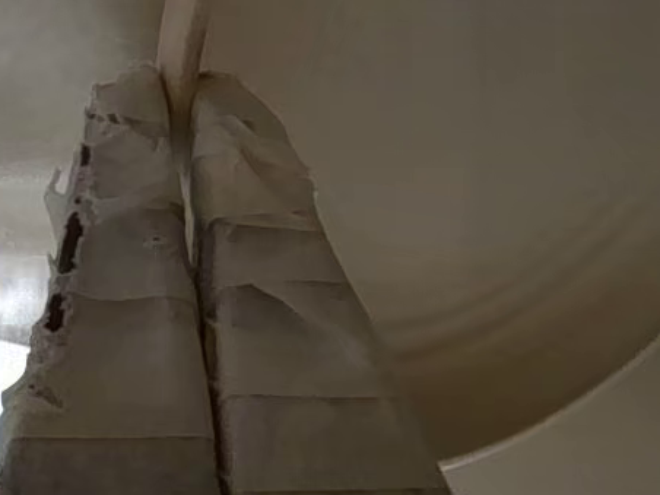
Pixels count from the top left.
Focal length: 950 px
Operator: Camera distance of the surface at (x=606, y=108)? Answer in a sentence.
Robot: The surface at (x=606, y=108) is at a depth of 239 millimetres.
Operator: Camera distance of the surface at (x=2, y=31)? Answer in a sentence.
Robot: The surface at (x=2, y=31) is at a depth of 136 millimetres.
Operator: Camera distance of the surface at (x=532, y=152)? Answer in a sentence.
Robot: The surface at (x=532, y=152) is at a depth of 230 millimetres.
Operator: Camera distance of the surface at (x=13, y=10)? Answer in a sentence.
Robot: The surface at (x=13, y=10) is at a depth of 134 millimetres.
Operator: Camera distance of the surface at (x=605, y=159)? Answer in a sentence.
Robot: The surface at (x=605, y=159) is at a depth of 244 millimetres.
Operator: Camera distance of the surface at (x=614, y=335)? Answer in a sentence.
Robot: The surface at (x=614, y=335) is at a depth of 246 millimetres.
